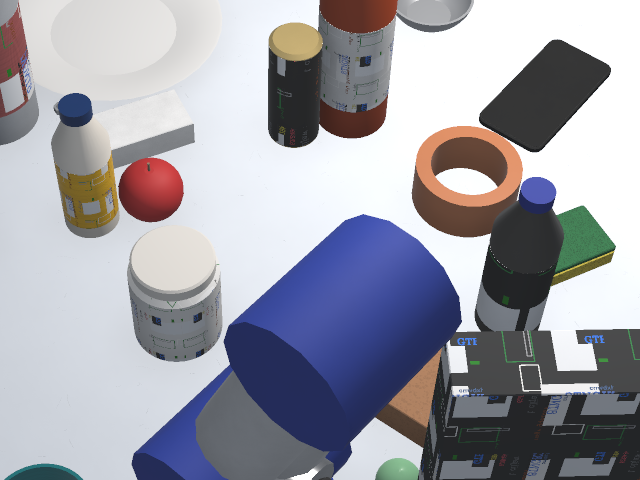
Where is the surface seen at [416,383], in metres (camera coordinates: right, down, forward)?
(0.085, 0.127, 1.201)

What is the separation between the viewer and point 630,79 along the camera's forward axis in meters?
1.492

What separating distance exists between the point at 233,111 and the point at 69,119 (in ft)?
0.865

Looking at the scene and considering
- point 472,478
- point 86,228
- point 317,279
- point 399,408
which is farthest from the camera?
point 86,228

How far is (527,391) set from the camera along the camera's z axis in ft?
3.030

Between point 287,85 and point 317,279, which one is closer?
point 317,279

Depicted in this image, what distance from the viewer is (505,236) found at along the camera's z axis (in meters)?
1.172

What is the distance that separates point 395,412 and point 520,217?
0.663ft

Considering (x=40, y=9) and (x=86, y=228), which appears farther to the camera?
(x=40, y=9)

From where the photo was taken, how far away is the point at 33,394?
1.223 m

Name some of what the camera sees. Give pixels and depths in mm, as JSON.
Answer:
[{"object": "bottle", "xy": [520, 261], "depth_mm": 1173}, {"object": "can", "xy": [294, 84], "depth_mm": 1336}]

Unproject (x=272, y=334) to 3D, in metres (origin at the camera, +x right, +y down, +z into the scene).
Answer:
(-0.027, 0.055, 0.786)

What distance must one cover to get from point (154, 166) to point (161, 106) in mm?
110

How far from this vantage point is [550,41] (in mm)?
1514

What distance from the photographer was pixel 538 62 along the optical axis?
1.492 metres

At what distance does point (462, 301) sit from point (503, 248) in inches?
5.43

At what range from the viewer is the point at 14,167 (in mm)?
1387

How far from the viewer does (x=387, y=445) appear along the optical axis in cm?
120.3
